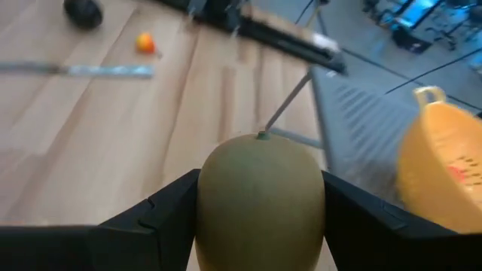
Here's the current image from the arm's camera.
Q1. Checking: how far is the olive-green oval fruit located at x=260, y=226 from my camera right now? In cm, please.
A1. 7.8 cm.

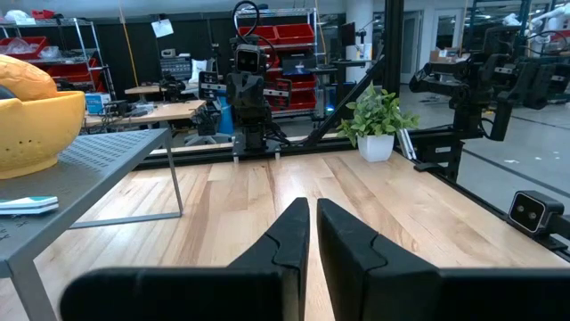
Q2. Checking: how far is the bowl located at x=40, y=123 from my camera right now? In cm, please.
A2. 25.9 cm.

